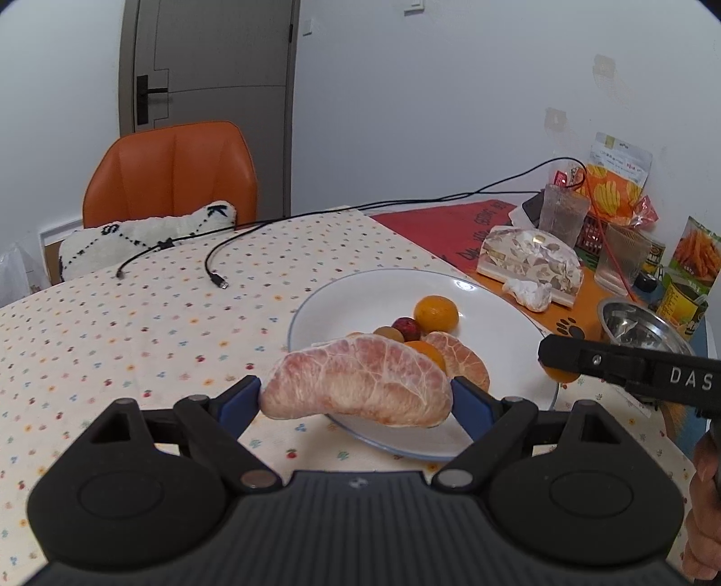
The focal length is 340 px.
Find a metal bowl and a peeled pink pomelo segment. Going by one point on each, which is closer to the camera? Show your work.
Metal bowl: pixel (627, 322), depth: about 29.3 cm
Peeled pink pomelo segment: pixel (374, 377), depth: about 14.1 cm
Compare the depths: 14.1 < 29.3
Closer to the camera: peeled pink pomelo segment
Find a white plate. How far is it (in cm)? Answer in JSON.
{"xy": [361, 302], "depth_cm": 30.1}
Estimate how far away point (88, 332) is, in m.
0.261
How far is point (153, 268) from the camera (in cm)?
37.7
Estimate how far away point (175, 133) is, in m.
0.707
